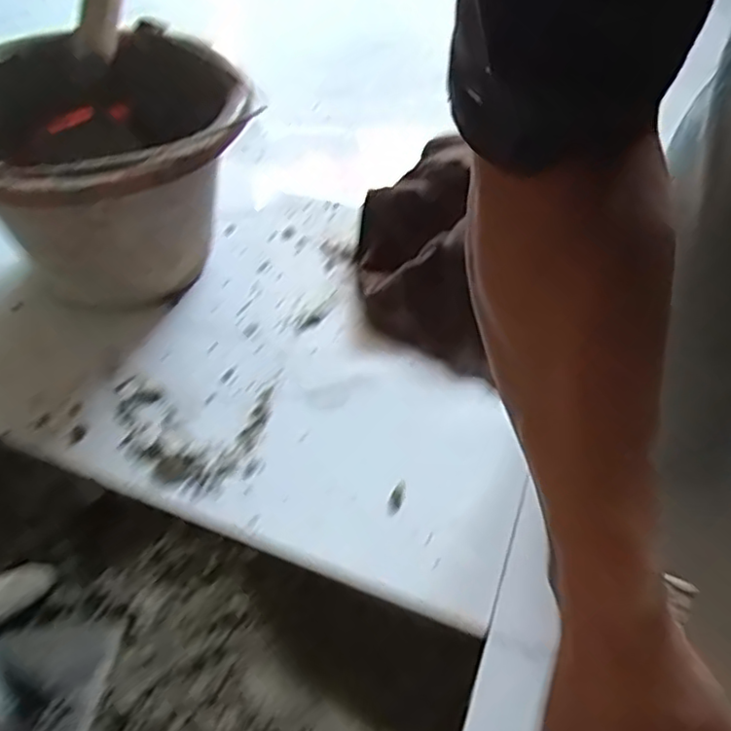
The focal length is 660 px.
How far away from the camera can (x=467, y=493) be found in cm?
45.6

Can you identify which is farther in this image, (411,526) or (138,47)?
(138,47)

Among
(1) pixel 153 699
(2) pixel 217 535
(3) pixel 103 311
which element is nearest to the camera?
(1) pixel 153 699

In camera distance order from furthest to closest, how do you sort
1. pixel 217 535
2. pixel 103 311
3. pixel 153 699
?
1. pixel 103 311
2. pixel 217 535
3. pixel 153 699

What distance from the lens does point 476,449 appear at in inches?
18.92

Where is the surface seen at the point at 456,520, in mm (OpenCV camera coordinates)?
(61, 103, 443)

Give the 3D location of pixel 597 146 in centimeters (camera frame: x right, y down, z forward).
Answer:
(9.3, -8.8, 26.3)

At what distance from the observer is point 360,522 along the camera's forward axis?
441 mm

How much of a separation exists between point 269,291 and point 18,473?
25.1 cm

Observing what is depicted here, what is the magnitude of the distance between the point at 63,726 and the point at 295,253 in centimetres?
42.4

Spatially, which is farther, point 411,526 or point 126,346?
point 126,346

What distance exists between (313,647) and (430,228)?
13.67 inches

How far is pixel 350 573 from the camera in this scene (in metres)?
0.421

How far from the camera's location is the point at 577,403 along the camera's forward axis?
0.252m

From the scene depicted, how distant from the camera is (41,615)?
420 mm

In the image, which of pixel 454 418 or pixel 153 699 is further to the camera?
pixel 454 418

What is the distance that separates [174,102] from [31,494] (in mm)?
392

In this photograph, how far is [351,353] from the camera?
54.1cm

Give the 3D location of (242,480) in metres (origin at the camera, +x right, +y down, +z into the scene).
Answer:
(-0.086, 0.080, 0.459)

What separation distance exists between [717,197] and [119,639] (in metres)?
0.431

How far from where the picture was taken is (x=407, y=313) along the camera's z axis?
55.2 centimetres

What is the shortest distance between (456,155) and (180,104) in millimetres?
276

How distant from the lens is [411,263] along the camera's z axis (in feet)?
1.850
